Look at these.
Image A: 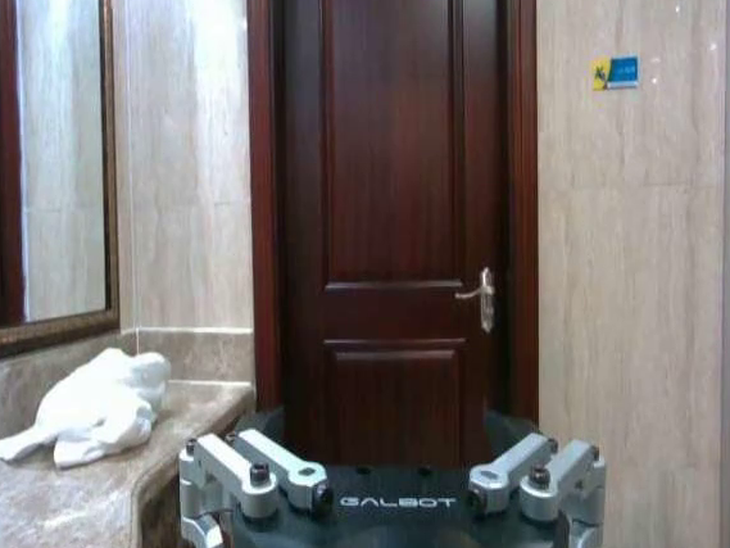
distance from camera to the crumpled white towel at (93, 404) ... 82 cm
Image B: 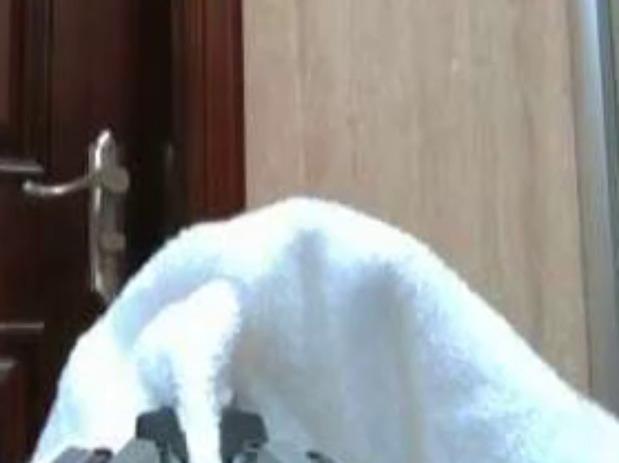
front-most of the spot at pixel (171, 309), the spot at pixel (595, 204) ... The spot at pixel (171, 309)
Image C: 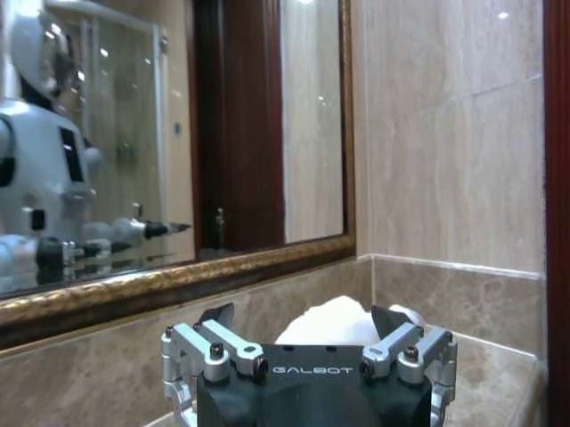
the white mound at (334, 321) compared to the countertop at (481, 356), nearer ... The white mound
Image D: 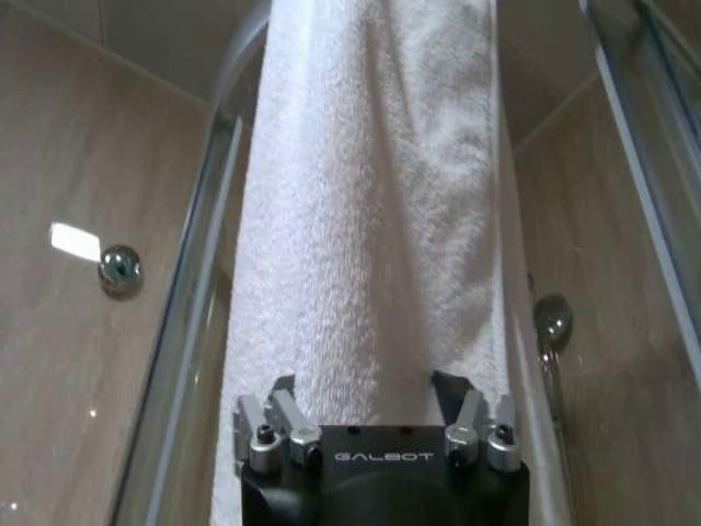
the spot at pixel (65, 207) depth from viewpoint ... 76 cm
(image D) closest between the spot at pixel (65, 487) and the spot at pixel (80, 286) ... The spot at pixel (65, 487)
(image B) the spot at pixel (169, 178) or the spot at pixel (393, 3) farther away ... The spot at pixel (393, 3)
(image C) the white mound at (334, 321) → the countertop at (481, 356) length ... 35 cm
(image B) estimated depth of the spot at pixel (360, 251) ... 23 cm
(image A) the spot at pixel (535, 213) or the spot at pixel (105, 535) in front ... The spot at pixel (105, 535)
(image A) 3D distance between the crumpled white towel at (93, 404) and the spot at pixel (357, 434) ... 76 cm
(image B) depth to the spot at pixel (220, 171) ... 77 cm
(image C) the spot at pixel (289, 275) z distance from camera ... 61 cm
